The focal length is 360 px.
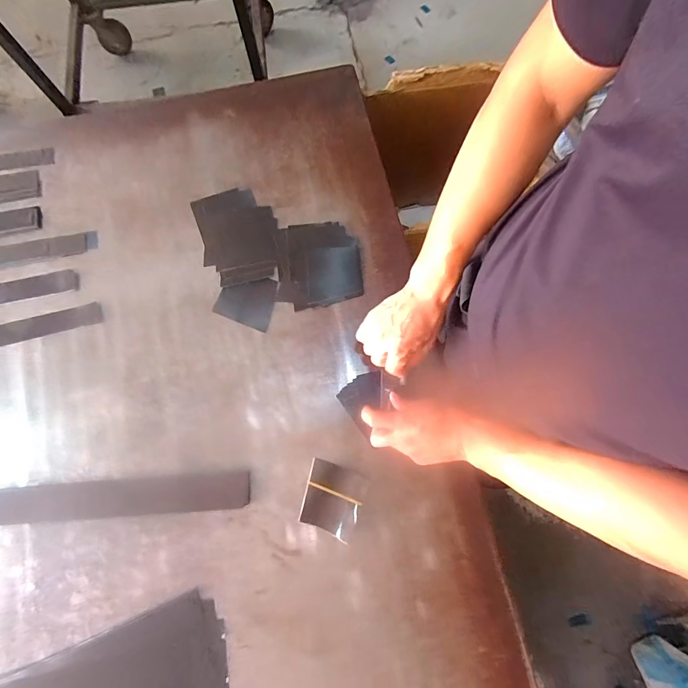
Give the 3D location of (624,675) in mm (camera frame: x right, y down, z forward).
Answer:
(910, 1078, 1174)

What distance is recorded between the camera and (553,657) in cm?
122.7

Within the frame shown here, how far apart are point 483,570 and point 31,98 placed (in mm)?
2571

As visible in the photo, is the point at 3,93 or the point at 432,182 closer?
the point at 432,182

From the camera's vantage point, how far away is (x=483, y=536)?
53.2 centimetres

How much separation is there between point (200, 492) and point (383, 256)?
1.550 feet

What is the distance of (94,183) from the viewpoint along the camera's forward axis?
649 mm

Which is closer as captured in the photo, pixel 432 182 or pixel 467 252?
pixel 467 252

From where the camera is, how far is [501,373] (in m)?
0.415

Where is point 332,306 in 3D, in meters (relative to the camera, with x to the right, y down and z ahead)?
(-0.019, -0.063, 0.600)

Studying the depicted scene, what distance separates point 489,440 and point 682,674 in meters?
1.291

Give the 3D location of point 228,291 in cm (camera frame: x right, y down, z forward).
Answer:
(-19.4, -8.9, 60.7)

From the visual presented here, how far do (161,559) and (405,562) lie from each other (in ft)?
1.159

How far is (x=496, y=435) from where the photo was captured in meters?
0.437

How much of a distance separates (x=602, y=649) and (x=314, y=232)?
5.333 feet

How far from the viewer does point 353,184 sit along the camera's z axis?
0.650 m

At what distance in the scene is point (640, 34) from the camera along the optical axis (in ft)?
0.718

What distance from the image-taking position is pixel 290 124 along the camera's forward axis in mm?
673

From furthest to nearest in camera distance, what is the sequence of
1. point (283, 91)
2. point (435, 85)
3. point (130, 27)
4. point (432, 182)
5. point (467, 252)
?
point (130, 27), point (432, 182), point (435, 85), point (283, 91), point (467, 252)

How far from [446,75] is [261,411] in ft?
3.007

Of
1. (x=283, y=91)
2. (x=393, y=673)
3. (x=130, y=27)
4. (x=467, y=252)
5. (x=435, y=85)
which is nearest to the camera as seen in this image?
(x=467, y=252)

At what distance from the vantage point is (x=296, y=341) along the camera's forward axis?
588mm

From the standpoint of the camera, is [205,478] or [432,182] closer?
[205,478]
